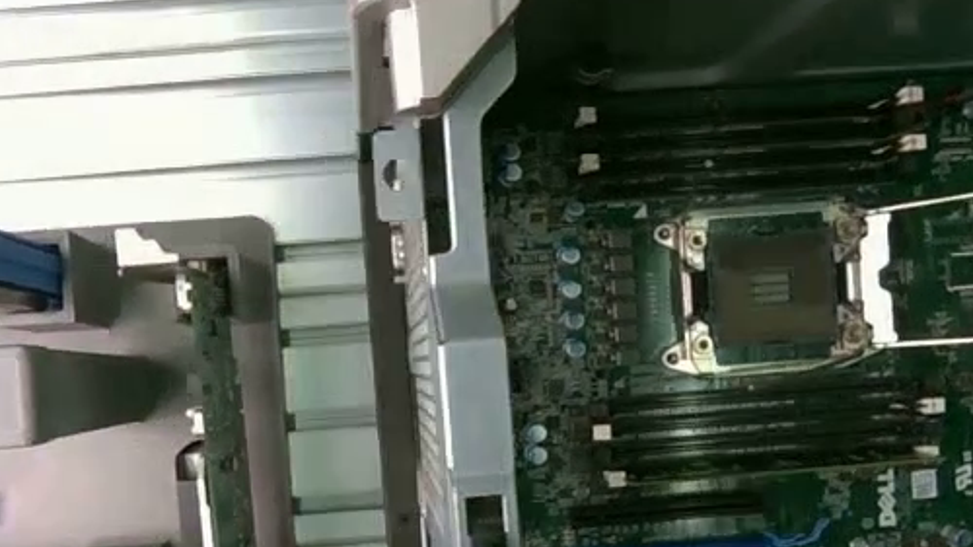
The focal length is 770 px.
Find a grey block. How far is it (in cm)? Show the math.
Pixel: (6, 396)
Opposite edges: (48, 349), (56, 438)
Apparent size = sqrt((56 - 48)^2 + (438 - 349)^2) = 89 px
Real size ≈ 2.7 cm
Depth = focal length * real size / apparent size = 770 * 2.7 / 89 = 23.4 cm
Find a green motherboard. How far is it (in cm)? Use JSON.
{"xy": [754, 281], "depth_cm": 34.2}
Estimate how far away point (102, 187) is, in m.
0.360
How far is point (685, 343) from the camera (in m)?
0.342
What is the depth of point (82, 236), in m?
0.350
